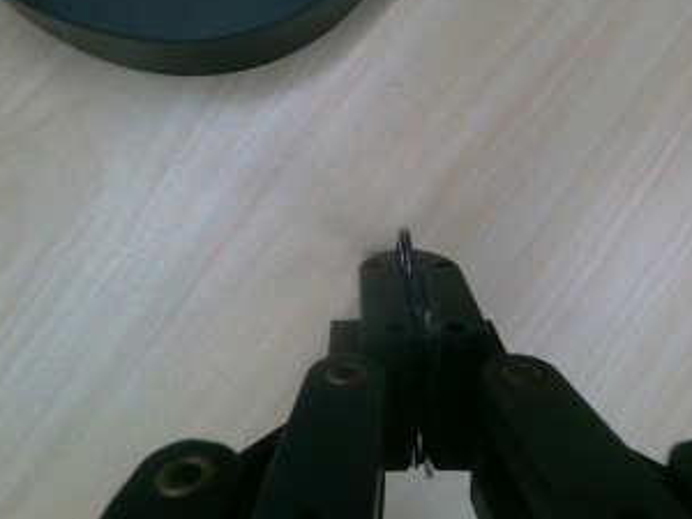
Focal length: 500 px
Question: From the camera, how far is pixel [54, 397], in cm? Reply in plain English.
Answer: Approximately 16.1 centimetres.

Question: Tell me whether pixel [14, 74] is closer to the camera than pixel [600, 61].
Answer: Yes

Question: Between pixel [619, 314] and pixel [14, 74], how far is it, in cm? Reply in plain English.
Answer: That's roughly 22.0 centimetres.

